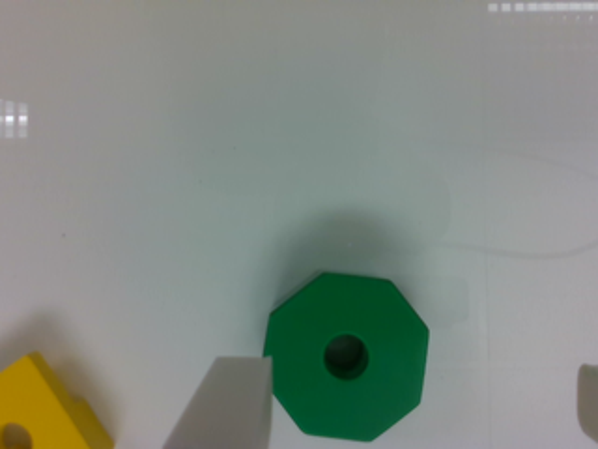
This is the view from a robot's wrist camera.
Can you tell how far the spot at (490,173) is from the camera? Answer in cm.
24cm
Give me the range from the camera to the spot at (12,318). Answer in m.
0.24m
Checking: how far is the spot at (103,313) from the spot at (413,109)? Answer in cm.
16cm
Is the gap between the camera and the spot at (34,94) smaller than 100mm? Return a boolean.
false
